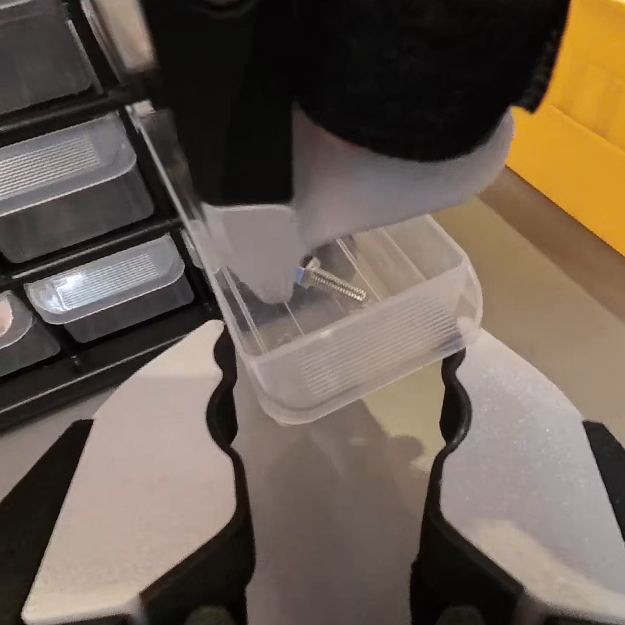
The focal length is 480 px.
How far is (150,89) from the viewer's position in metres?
0.160

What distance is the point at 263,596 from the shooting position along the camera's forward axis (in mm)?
155

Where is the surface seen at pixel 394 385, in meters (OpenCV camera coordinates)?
(0.036, 0.033, 0.204)

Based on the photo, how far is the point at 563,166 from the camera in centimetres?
24.9

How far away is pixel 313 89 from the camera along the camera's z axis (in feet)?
0.223

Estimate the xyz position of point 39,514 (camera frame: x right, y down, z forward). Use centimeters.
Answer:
(-4.1, 3.1, 7.2)

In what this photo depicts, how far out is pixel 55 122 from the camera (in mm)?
155

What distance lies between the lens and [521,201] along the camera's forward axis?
10.83 inches

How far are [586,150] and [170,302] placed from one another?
20.6 centimetres

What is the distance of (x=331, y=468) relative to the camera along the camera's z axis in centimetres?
18.2

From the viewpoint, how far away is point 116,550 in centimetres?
6.6

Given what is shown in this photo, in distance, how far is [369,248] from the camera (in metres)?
0.141

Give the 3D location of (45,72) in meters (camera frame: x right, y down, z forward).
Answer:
(-0.074, -0.066, 0.149)
